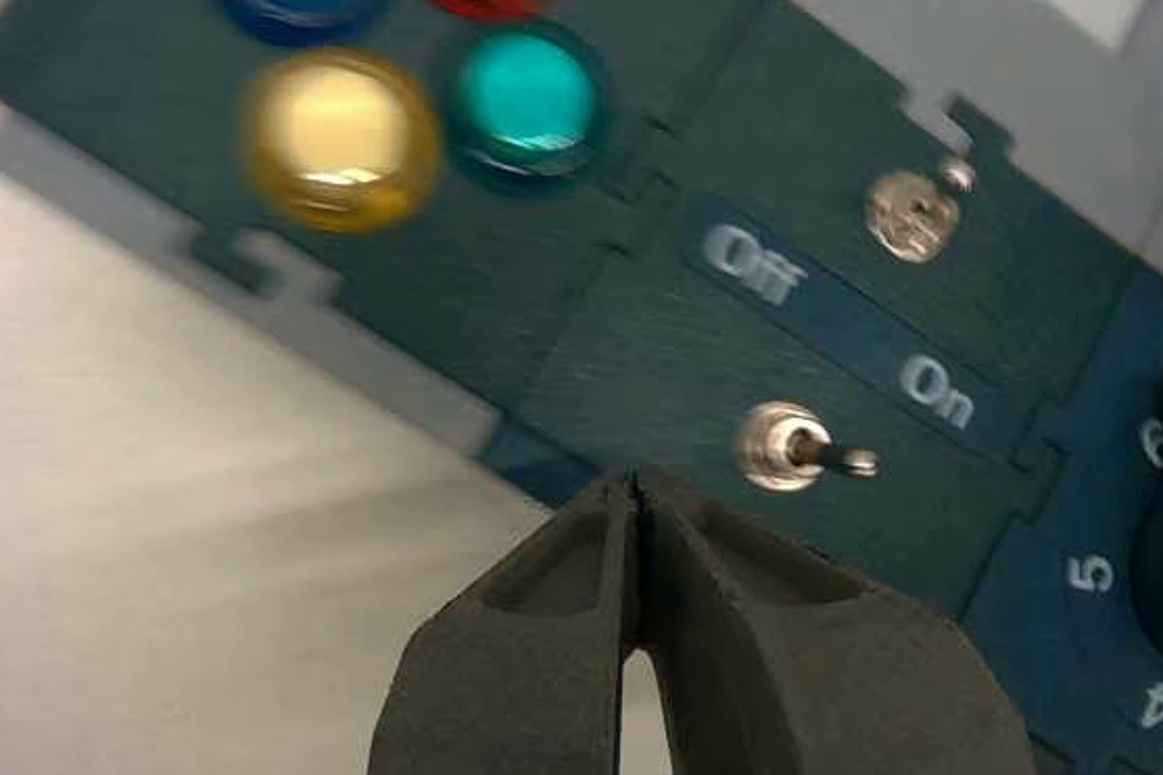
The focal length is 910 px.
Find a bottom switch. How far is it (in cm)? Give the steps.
Location: (777, 448)
Endpoints: (808, 410), (808, 485)
Apparent size = 485 − 410 = 75 px
Real size ≈ 1.5 cm
Depth = focal length × real size / apparent size = 910 × 1.5 / 75 = 18.2 cm
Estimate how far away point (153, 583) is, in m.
0.153
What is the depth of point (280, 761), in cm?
15.5
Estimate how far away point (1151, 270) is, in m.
0.195
